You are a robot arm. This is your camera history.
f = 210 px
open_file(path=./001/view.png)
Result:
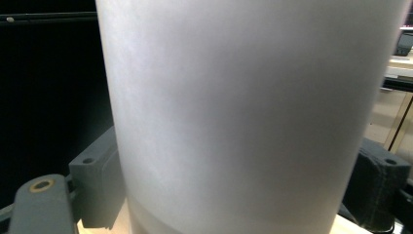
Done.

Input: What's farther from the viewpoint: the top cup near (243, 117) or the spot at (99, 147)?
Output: spot at (99, 147)
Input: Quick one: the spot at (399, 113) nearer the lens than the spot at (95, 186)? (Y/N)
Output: N
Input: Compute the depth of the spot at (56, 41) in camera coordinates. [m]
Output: 0.956
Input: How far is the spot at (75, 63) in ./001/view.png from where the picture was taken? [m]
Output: 1.036
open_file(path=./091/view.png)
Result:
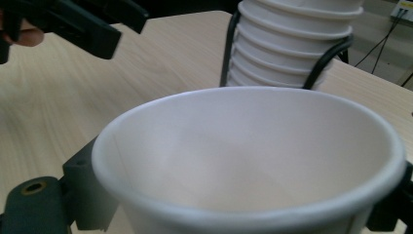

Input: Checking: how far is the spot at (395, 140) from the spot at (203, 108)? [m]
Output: 0.082
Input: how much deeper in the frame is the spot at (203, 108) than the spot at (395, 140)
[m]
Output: 0.055
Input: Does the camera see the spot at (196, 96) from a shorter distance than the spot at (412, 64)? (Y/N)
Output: Y
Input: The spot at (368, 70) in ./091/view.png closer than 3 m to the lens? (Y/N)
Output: Y
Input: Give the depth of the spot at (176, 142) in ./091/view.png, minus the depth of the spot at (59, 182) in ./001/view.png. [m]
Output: 0.047
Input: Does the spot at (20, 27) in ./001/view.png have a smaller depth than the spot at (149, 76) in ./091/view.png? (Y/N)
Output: N
